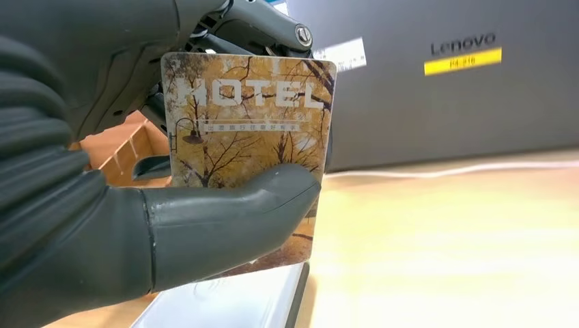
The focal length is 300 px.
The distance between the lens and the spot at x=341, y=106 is 32.0 centimeters.
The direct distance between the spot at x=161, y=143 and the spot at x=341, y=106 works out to 19.1 centimeters.
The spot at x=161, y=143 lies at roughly 29.3 centimeters from the camera.
